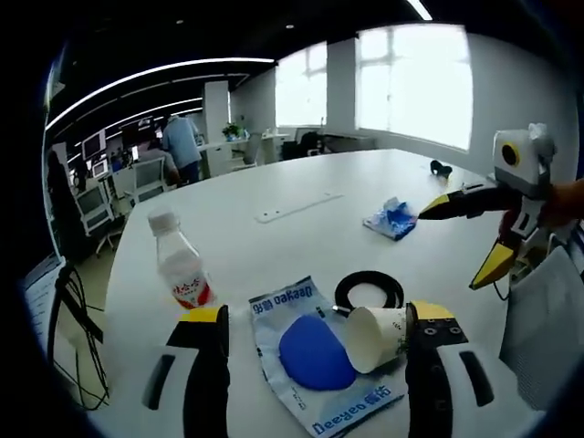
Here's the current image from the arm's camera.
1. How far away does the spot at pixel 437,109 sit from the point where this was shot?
167.5 centimeters.
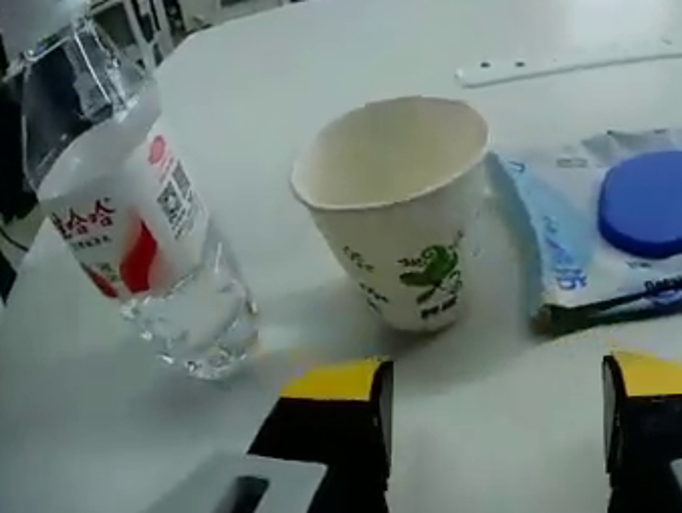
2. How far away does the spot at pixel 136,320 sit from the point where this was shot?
16.4 centimeters.
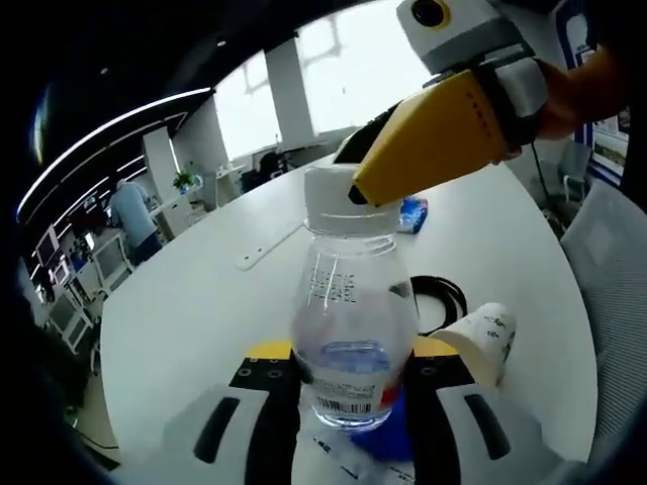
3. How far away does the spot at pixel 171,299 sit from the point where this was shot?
34.1 centimeters.
